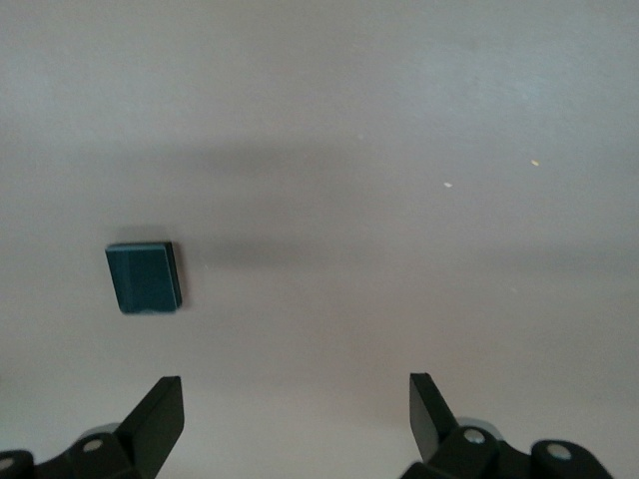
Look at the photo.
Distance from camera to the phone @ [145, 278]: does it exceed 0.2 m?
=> yes
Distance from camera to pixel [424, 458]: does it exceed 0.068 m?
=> yes
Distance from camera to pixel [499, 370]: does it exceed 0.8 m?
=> no
